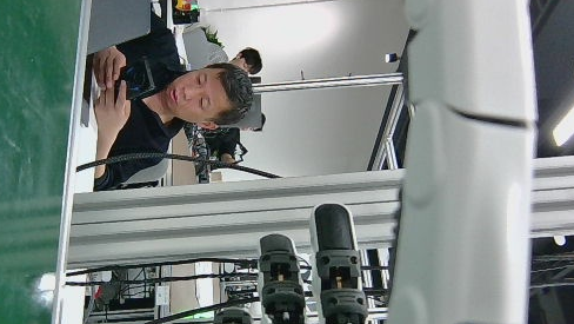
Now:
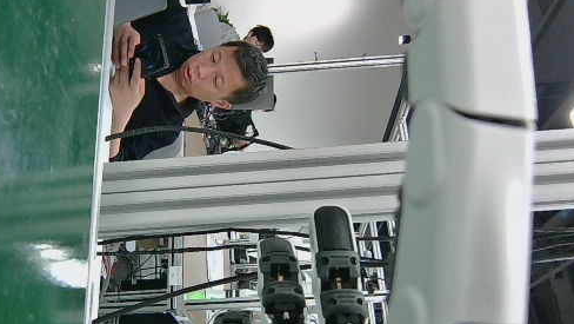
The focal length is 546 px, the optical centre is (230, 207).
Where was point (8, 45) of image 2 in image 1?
out of view
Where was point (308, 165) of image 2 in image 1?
[283, 194]
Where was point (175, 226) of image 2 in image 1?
[150, 256]
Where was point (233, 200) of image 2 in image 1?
[207, 230]
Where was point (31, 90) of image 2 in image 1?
out of view
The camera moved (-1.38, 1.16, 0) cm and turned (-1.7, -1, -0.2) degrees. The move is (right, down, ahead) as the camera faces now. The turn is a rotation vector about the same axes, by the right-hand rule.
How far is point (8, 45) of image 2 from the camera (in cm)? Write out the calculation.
In image 1: out of view, so can't triangulate
Depth ≈ 20.1 cm
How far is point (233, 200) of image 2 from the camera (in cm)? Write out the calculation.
In image 1: (207, 230)
Lens distortion: small
Corrected for the turn = (207, 230) rotated by (1.7, 1, 0.2) degrees = (217, 214)
Shift in x = 217 − 233 = -16 px
Pixels from centre = 217 − 230 = -13 px
Depth = (focal length × move right − pixels from centre × move ahead) ÷ shift = (546 × (-1.38) − (-13) × 0) ÷ (-16) = (-753.48 − 0) ÷ (-16) = -753.48 ÷ (-16) = 47.1 cm
